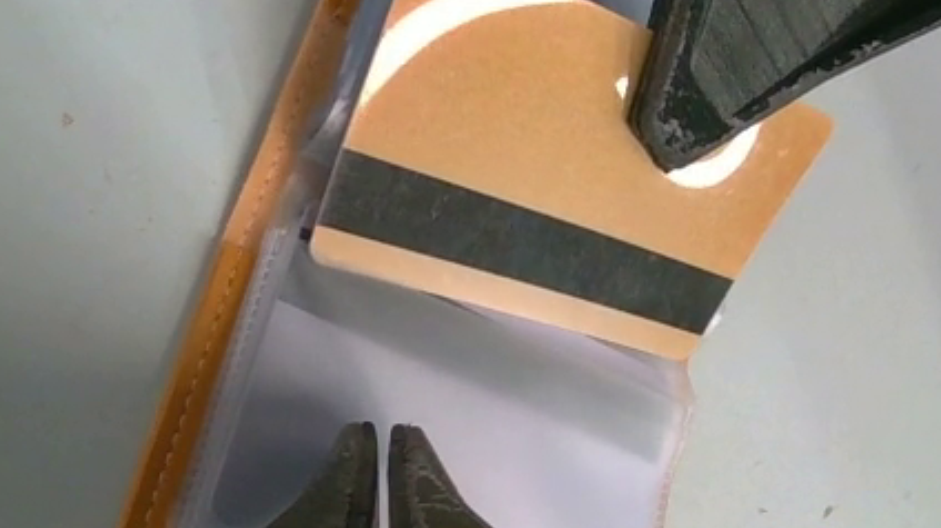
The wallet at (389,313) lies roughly 2.5 cm from the fingertips.
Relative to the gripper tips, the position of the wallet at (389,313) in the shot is higher.
